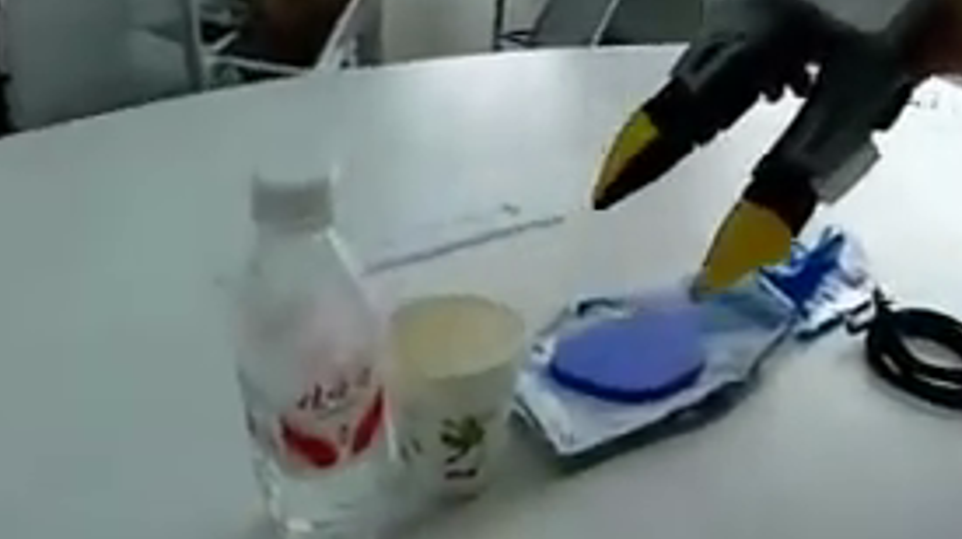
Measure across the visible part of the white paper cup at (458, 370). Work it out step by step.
Actual span ≈ 9.9 cm
Edge pixels: (458, 295), (458, 495)
Span in pixels = 495 - 295 = 200 px
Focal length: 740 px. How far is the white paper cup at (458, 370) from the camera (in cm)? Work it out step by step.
Distance = focal length × actual span / span in pixels = 740 × 9.9 / 200 = 36.6 cm
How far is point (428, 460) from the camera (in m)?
0.347
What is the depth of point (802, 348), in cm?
51.7
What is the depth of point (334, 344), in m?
0.263
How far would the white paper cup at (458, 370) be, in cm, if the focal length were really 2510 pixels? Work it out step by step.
Distance = focal length × actual span / span in pixels = 2510 × 9.9 / 200 = 124.2 cm
